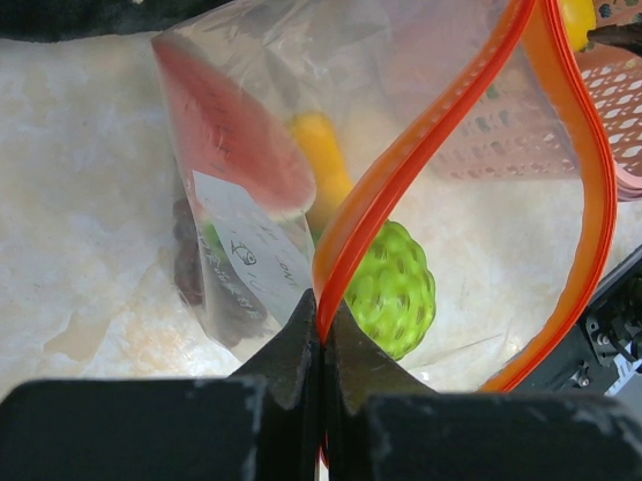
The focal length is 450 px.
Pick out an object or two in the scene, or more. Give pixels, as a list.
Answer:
- watermelon slice (230,129)

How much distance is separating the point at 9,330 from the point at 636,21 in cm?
55.8

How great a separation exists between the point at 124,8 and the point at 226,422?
0.916 ft

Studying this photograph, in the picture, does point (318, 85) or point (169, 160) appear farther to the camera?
point (318, 85)

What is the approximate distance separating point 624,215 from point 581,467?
0.625 meters

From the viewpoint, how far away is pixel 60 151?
295mm

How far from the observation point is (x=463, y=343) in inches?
17.30

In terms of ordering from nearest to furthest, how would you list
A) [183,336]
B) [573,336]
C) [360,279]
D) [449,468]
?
[449,468]
[360,279]
[183,336]
[573,336]

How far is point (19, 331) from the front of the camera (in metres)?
0.286

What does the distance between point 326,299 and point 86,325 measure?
247mm

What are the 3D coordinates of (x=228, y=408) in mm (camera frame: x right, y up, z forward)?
(-7, -12, 33)

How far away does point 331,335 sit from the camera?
4.15 inches

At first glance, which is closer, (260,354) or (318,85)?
(260,354)

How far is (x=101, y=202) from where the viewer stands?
12.02 inches

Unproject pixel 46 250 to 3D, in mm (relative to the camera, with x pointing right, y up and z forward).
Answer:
(-179, -7, 292)

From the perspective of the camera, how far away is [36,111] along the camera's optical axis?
289 millimetres

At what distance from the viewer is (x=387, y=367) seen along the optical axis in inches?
3.39

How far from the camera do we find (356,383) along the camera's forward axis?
77 millimetres
